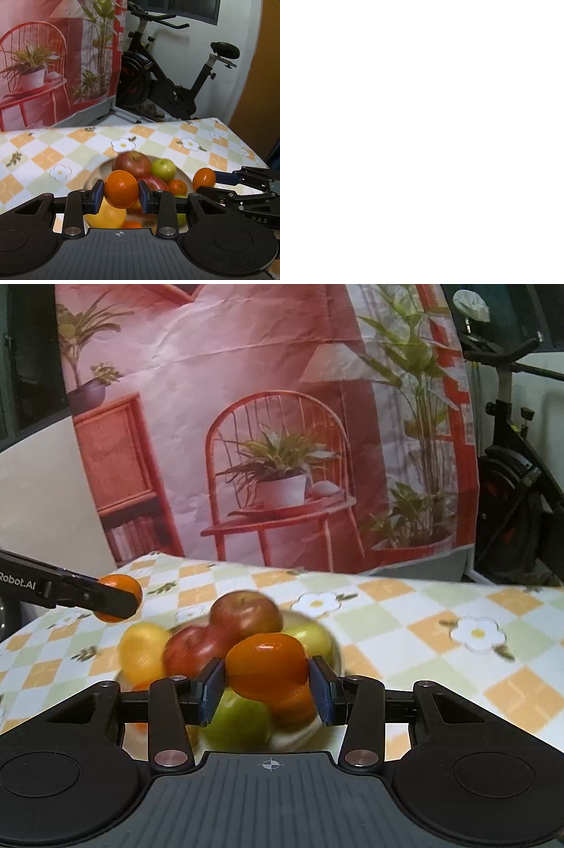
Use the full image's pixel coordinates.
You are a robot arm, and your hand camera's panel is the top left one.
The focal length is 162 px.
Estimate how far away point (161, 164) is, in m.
0.273
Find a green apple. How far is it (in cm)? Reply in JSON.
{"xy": [163, 170], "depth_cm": 26.5}
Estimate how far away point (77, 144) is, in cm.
36.3
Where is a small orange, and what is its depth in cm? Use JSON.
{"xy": [177, 186], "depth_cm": 24.7}
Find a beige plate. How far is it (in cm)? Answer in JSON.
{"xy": [91, 179], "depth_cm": 26.0}
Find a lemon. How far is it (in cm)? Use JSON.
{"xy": [106, 215], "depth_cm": 18.5}
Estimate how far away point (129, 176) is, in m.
0.140
